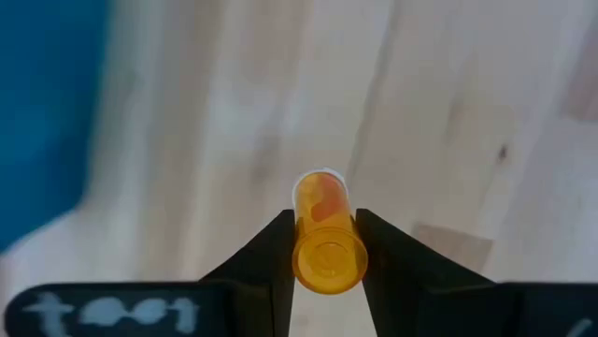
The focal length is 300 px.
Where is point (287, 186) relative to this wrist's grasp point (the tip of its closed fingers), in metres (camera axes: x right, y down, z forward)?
(-0.018, -0.010, 0.068)

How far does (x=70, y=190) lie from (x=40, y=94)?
2.46 inches

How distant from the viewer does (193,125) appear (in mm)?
179

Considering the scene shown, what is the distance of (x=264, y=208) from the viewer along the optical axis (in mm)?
182

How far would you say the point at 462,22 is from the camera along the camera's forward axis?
0.15 meters

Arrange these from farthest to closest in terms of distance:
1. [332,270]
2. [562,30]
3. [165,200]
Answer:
1. [165,200]
2. [562,30]
3. [332,270]

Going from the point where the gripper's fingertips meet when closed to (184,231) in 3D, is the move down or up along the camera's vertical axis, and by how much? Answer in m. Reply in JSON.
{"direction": "down", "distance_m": 0.019}

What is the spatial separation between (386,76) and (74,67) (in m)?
0.17

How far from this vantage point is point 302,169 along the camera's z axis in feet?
0.57

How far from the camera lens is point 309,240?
9.0 centimetres

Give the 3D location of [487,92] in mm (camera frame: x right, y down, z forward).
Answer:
(95, -41, 154)

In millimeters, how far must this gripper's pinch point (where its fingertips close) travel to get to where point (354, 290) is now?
94

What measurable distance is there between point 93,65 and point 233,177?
0.337 ft

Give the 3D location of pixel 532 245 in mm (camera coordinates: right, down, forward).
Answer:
(127, 41, 164)

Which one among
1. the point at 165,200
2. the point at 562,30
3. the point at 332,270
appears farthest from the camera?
the point at 165,200

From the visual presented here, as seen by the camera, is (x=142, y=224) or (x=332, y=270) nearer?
(x=332, y=270)

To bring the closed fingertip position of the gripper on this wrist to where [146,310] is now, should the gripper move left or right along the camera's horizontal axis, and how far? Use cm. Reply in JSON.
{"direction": "left", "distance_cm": 2.8}

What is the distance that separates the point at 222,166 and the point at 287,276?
0.11 m

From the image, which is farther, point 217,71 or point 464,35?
point 217,71

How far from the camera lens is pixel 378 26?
0.509 feet

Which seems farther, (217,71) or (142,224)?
(142,224)

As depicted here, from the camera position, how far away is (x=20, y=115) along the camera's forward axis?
5.54 inches

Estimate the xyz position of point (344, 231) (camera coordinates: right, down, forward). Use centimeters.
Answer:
(1.3, 1.8, 8.9)

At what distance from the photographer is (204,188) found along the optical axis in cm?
18.5

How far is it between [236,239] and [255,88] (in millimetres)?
92

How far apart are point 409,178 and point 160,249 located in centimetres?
16.3

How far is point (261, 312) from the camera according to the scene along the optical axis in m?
0.06
